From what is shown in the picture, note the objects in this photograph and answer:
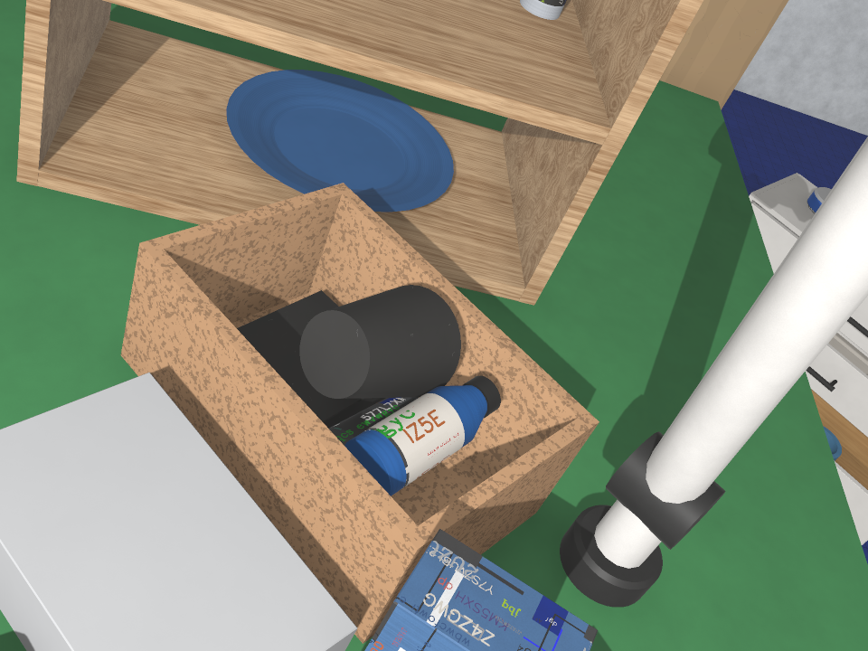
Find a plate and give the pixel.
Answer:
[340,138]

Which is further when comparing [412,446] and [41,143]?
[41,143]

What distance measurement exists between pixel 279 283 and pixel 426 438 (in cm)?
24.6

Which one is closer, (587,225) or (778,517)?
(778,517)

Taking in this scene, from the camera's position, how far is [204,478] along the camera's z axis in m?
0.622

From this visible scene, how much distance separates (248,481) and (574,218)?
40.9 centimetres

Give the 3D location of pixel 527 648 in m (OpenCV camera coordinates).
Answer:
(0.049, 0.168, 0.496)

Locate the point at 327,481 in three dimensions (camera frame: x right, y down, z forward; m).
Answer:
(-0.069, 0.101, 0.620)

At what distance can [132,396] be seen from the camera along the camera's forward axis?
649 millimetres

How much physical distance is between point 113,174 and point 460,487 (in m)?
0.433

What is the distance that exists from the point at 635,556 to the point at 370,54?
0.456 meters

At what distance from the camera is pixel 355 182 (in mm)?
1000

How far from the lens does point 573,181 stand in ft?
2.975

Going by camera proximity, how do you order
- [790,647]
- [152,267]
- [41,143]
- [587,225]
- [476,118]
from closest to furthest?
1. [152,267]
2. [790,647]
3. [41,143]
4. [587,225]
5. [476,118]

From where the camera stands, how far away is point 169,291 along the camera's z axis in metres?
0.679

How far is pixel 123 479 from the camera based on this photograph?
601 mm

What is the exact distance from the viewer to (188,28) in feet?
3.770

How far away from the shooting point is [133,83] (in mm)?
1000
